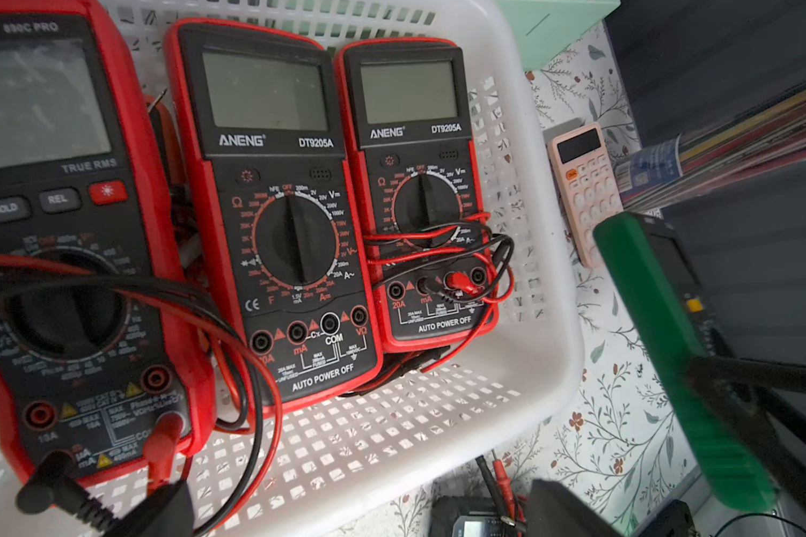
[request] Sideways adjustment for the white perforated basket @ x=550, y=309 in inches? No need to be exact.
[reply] 5 inches right
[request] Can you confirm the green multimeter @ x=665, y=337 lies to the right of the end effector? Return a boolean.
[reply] true
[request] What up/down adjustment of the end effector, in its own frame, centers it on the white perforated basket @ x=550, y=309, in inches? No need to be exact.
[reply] 1 inch down
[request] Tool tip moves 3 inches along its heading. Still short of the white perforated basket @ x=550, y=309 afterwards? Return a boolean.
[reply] true
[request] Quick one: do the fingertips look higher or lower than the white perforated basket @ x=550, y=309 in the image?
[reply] lower
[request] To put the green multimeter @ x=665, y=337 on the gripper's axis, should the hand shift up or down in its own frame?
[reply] down
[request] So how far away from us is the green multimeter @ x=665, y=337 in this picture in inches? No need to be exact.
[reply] 8 inches
